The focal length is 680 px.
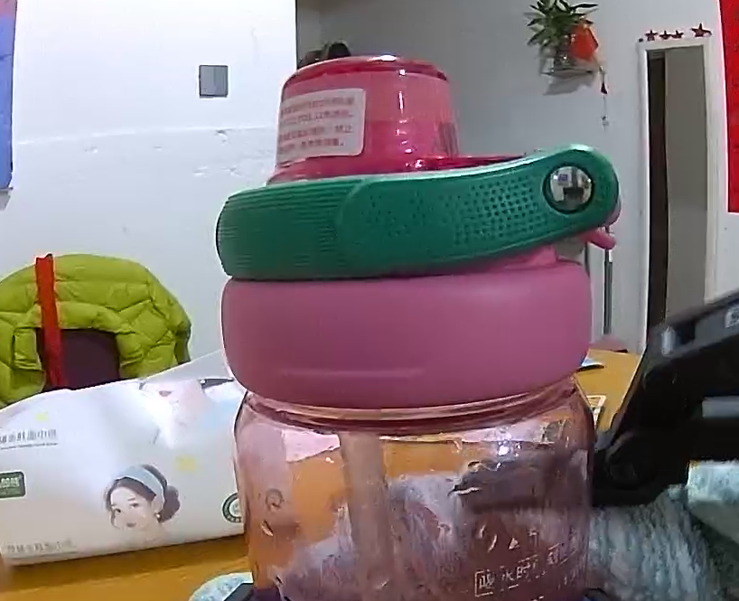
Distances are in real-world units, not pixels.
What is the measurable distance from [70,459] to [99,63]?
1.450 meters

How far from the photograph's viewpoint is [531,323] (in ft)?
0.315

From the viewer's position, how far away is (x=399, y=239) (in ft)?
0.301

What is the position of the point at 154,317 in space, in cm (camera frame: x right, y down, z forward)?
(-46.8, 2.4, 142.4)

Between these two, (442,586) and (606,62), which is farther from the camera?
(606,62)

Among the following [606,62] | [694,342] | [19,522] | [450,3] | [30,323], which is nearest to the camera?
[694,342]

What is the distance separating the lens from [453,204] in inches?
3.60

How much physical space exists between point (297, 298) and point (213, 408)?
0.256 metres

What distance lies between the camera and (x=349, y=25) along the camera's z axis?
3.905 metres

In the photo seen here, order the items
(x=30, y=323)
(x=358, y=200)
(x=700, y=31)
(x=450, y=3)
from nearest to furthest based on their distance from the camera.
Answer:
1. (x=358, y=200)
2. (x=30, y=323)
3. (x=700, y=31)
4. (x=450, y=3)

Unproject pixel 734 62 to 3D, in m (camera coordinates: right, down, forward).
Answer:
(1.401, -1.027, 2.300)

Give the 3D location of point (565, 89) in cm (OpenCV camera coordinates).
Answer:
(86.2, -99.9, 289.8)

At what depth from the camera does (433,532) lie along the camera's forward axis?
0.100 m

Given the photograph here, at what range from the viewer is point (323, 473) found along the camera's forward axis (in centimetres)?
10.3

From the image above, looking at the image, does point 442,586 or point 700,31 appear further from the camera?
point 700,31

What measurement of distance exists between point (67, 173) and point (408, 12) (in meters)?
2.622

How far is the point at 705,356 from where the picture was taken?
0.129 meters

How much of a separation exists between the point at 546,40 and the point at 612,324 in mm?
1349

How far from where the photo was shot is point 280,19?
182.0 cm

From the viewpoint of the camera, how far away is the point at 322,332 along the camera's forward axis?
98 mm

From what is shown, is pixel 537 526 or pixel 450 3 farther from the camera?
pixel 450 3

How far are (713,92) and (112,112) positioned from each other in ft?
7.188
